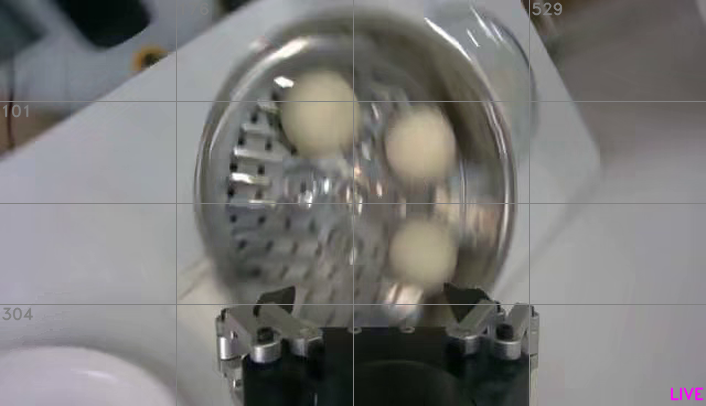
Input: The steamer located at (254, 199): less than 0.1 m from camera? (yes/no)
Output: no
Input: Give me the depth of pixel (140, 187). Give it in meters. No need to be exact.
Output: 0.43 m
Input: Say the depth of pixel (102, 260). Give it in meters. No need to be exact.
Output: 0.41 m
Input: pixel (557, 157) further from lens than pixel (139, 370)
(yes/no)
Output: yes
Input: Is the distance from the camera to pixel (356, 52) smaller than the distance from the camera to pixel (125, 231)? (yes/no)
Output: yes
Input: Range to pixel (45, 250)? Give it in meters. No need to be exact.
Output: 0.39 m
